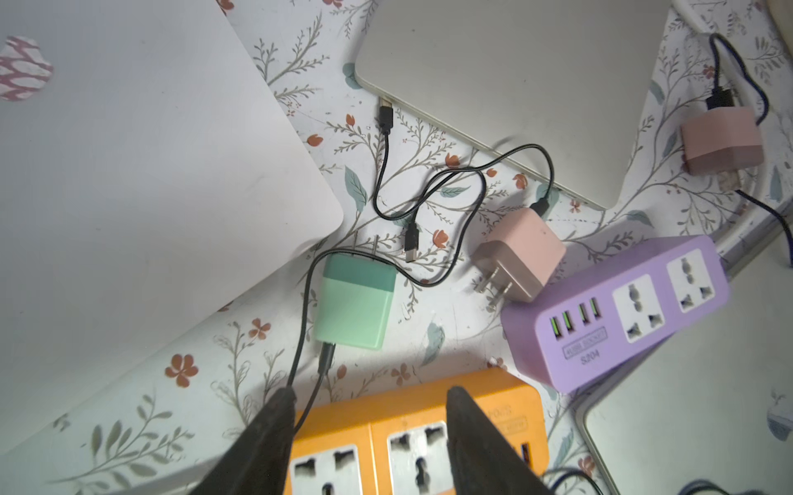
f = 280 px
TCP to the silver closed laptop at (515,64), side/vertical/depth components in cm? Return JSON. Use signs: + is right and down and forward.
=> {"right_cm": 9.3, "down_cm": -10.6, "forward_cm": 15.2}
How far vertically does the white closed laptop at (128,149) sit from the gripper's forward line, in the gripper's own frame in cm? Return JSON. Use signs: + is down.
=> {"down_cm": -6.5}
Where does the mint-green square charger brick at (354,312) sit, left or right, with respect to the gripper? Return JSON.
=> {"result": "left"}
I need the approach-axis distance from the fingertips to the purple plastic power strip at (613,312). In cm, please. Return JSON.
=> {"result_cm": 7.5}
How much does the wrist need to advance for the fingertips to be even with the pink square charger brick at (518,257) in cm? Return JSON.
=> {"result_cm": 8.7}
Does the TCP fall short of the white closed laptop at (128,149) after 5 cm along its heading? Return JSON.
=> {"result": true}
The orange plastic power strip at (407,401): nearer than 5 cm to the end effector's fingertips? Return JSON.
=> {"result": false}
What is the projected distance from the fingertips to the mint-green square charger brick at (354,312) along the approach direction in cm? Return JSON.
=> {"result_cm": 5.9}
